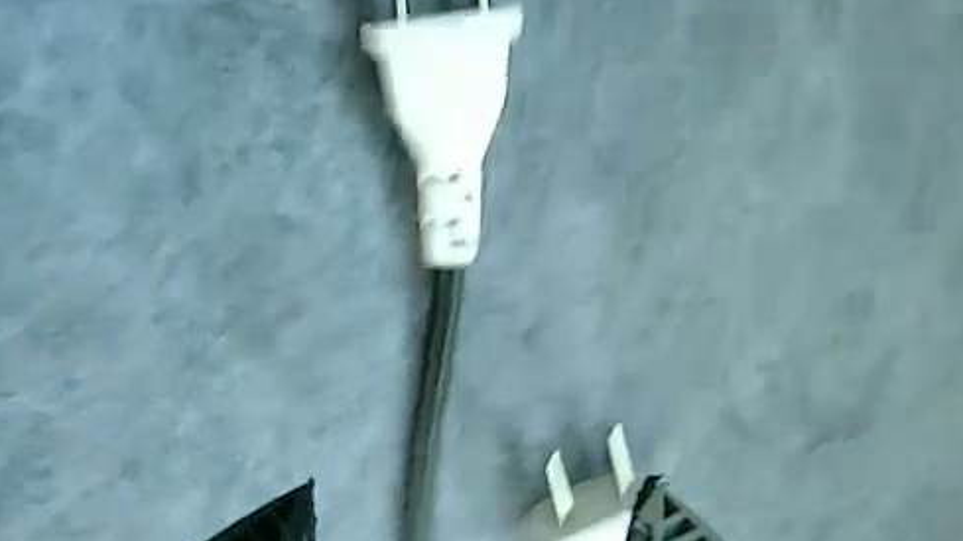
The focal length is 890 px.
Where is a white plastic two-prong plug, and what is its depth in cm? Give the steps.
Pixel: (442, 61)
Endpoints: (380, 79), (505, 103)
Size in the image = sqrt((505 - 380)^2 + (103 - 79)^2) = 127 px
Physical size: about 2.0 cm
Distance = focal length * physical size / size in the image = 890 * 2.0 / 127 = 14.0 cm
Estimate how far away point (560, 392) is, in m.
0.167
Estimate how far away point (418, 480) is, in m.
0.168
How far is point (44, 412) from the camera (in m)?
0.156
